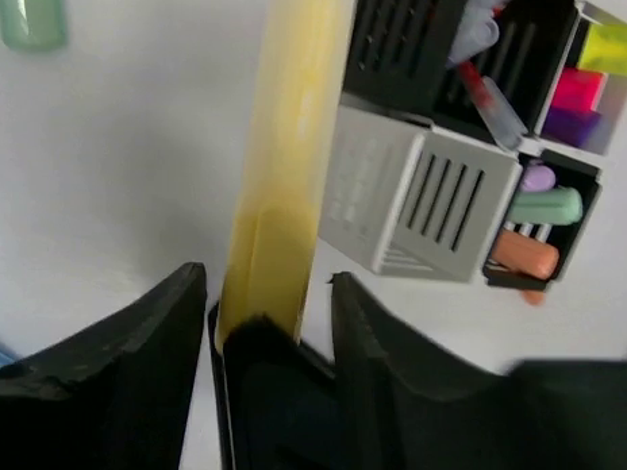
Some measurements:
Please identify which of the point at (364, 226) and the point at (302, 122) is nearest the camera. The point at (302, 122)
Depth to the point at (384, 108), please. Approximately 31.2 centimetres
what's the real distance the point at (19, 122) to the point at (364, 226) Approximately 17.6 centimetres
Seen from the camera, which is farther off, the point at (279, 427) or the point at (60, 119)? The point at (60, 119)
Who's farther from the camera here, the point at (19, 122) or the point at (581, 282)? The point at (581, 282)
I want to know how far the point at (60, 119) is from the point at (581, 282). Approximately 55.7 centimetres
